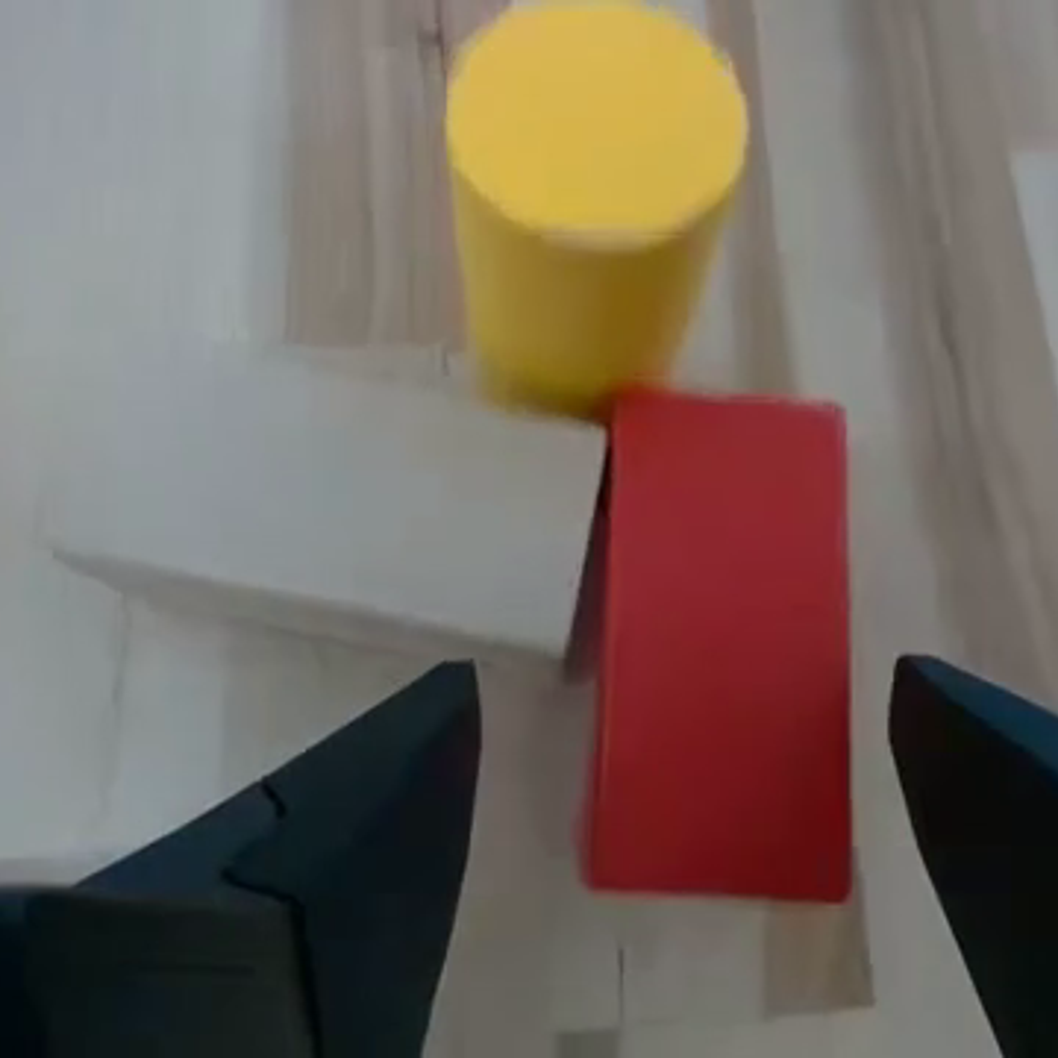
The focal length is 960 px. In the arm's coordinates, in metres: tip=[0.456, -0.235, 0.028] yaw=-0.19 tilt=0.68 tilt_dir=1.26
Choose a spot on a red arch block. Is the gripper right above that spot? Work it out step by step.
Red arch block: pixel (721, 642)
Where the gripper would land: (685, 704)
Offset right in the image: about 0.004 m
Offset up in the image: about 0.007 m
Image right, in the arm's axes = (cos(yaw), sin(yaw)) = (cos(-0.19), sin(-0.19)) = (0.982, -0.189)
Image up, in the arm's axes = (-sin(yaw), cos(yaw)) = (0.189, 0.982)
Move = offset right * image right + offset up * image up = 0.004 * (0.982, -0.189) + 0.007 * (0.189, 0.982) = (0.005, 0.006) m
New position = tip + move = (0.456, -0.235) + (0.005, 0.006) = (0.461, -0.229) m
Distance to move = sqrt(0.005^2 + 0.006^2) = 0.008 m
Lined up (within 0.02 m)? 0.008 < 0.02, so yes
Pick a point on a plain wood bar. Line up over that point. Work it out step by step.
Plain wood bar: pixel (330, 530)
Where the gripper would land: (685, 704)
Offset right in the image: about -0.041 m
Offset up in the image: about 0.020 m
Image right, in the arm's axes = (cos(yaw), sin(yaw)) = (cos(-0.19), sin(-0.19)) = (0.982, -0.189)
Image up, in the arm's axes = (-sin(yaw), cos(yaw)) = (0.189, 0.982)
Move = offset right * image right + offset up * image up = -0.041 * (0.982, -0.189) + 0.020 * (0.189, 0.982) = (-0.036, 0.027) m
New position = tip + move = (0.456, -0.235) + (-0.036, 0.027) = (0.420, -0.208) m
Distance to move = sqrt((-0.036)^2 + 0.027^2) = 0.045 m
Lined up already (within 0.02 m)? 0.045 >= 0.02, so no
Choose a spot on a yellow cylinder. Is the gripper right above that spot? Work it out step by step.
Yellow cylinder: pixel (595, 195)
Where the gripper would land: (685, 704)
Offset right in the image: about -0.013 m
Offset up in the image: about 0.043 m
Image right, in the arm's axes = (cos(yaw), sin(yaw)) = (cos(-0.19), sin(-0.19)) = (0.982, -0.189)
Image up, in the arm's axes = (-sin(yaw), cos(yaw)) = (0.189, 0.982)
Move = offset right * image right + offset up * image up = -0.013 * (0.982, -0.189) + 0.043 * (0.189, 0.982) = (-0.005, 0.045) m
New position = tip + move = (0.456, -0.235) + (-0.005, 0.045) = (0.451, -0.190) m
Distance to move = sqrt((-0.005)^2 + 0.045^2) = 0.045 m
Lined up (within 0.02 m)? 0.045 >= 0.02, so no
